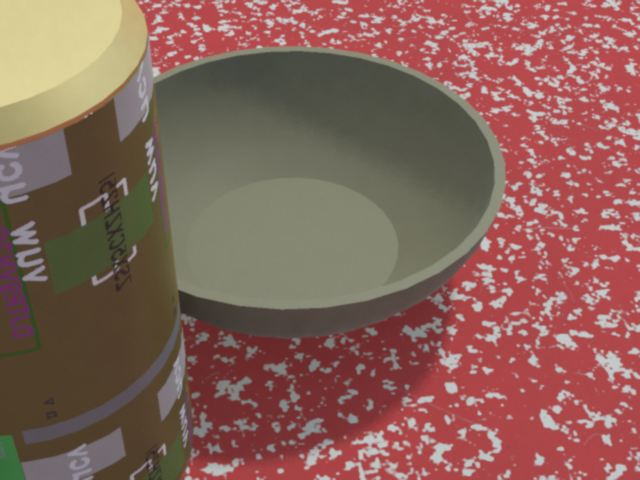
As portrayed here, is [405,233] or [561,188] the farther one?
[561,188]

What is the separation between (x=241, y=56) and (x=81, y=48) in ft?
0.54

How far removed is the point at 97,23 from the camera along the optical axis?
175mm

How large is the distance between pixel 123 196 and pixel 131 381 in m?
0.04

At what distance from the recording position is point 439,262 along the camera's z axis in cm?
25.6

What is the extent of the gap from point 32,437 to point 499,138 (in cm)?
21.3

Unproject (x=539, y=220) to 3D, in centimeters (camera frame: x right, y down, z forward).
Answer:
(7.0, -0.6, 32.6)

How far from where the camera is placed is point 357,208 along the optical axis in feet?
1.06

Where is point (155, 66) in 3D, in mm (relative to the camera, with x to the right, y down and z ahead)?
(-63, -67, 391)

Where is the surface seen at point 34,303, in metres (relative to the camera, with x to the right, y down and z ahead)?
(-0.050, 0.011, 0.178)

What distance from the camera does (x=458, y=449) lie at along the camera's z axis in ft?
0.85

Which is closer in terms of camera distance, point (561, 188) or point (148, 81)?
point (148, 81)

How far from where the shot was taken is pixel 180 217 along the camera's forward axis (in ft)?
1.03

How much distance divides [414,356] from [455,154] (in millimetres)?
67

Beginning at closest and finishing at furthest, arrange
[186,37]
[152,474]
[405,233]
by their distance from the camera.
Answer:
1. [152,474]
2. [405,233]
3. [186,37]

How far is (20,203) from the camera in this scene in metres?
0.16

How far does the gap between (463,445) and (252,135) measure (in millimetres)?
130

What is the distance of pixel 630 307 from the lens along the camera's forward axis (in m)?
0.30

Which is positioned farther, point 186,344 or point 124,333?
point 186,344

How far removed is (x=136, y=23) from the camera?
0.18 metres

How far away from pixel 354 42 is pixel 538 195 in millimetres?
112

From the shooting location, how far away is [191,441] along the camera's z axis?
0.821 ft

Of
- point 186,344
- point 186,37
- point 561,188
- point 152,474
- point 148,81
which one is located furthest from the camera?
point 186,37
